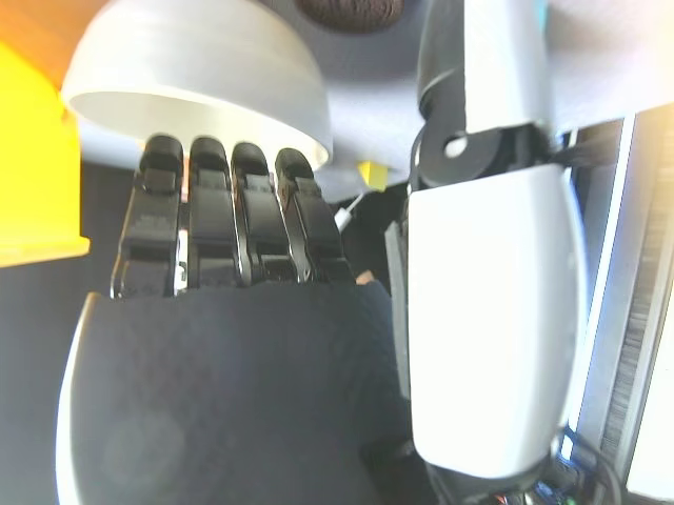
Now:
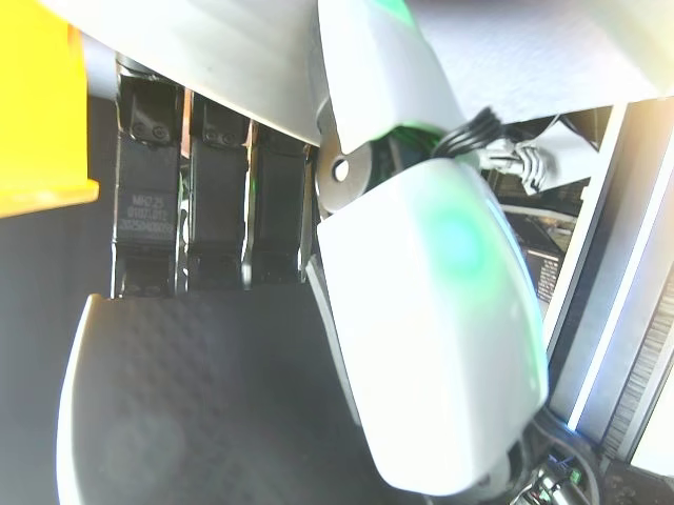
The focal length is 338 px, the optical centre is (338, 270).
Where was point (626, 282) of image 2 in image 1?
[597, 302]
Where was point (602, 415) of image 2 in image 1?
[592, 438]
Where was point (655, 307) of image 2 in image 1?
[626, 325]
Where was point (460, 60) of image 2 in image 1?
[397, 114]
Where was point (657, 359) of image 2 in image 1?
[635, 375]
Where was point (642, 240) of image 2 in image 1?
[606, 261]
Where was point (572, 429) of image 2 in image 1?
[566, 457]
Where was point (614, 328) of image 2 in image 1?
[592, 349]
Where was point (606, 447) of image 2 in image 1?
[600, 472]
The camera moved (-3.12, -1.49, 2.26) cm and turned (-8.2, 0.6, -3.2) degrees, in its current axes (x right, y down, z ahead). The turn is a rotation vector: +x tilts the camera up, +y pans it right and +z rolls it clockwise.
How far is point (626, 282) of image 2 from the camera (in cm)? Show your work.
Match in image 1: (597, 302)
Lens distortion: too large to triangulate
Depth by eye ≈ 39.4 cm
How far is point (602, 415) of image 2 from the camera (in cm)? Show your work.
Match in image 1: (592, 438)
Lens distortion: too large to triangulate
Depth by eye ≈ 38.7 cm
